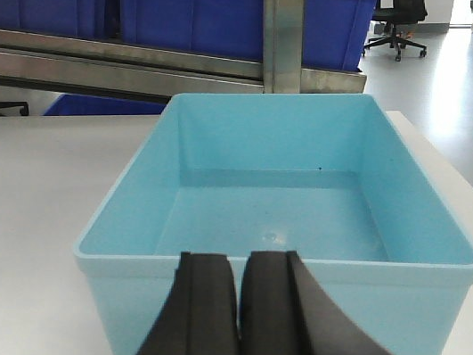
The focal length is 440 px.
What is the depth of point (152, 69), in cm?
75.3
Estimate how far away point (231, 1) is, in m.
0.734
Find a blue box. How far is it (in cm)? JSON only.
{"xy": [312, 175], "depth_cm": 55.1}
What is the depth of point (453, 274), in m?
0.249
